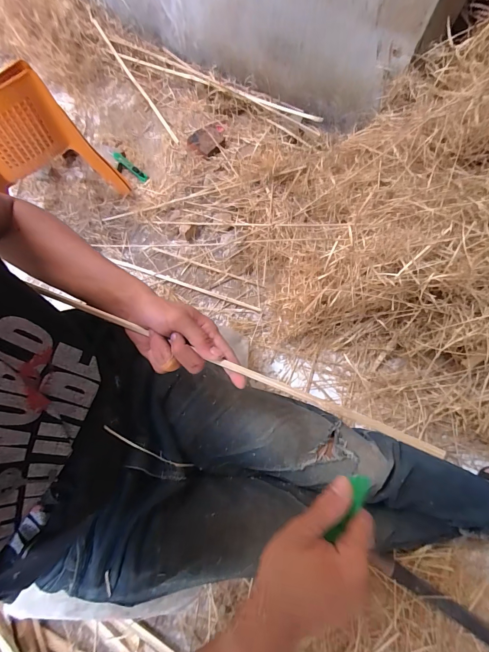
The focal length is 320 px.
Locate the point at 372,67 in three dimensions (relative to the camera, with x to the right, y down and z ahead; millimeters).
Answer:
(376, -758, 940)

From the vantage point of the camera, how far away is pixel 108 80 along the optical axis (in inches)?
48.96

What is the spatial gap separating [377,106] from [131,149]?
81.9 centimetres

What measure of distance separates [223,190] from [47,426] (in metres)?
0.883

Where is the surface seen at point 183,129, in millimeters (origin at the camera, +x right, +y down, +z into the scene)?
(-220, -707, 1152)

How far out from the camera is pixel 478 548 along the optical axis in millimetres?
744

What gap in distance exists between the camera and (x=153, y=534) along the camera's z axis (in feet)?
1.442

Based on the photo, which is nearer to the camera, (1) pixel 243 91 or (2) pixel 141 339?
(2) pixel 141 339

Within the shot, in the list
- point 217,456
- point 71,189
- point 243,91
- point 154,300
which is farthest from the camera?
point 243,91

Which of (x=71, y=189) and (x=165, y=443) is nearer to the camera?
(x=165, y=443)

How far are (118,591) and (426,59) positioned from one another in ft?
4.238

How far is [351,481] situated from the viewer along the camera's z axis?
0.296 meters

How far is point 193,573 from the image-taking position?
461 millimetres

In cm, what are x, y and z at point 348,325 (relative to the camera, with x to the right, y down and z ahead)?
(28.1, -0.1, 86.8)

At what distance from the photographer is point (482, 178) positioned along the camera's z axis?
2.219 ft

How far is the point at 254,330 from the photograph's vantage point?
0.906 m

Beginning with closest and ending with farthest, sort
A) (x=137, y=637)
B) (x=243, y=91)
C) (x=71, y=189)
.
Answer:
1. (x=137, y=637)
2. (x=71, y=189)
3. (x=243, y=91)

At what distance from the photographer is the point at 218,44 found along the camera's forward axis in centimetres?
116.8

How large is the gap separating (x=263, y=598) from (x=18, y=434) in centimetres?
28.2

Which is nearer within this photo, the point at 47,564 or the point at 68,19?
the point at 47,564

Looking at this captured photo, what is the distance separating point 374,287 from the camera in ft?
2.537

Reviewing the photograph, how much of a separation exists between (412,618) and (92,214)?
1318 millimetres

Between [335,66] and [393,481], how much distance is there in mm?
1195
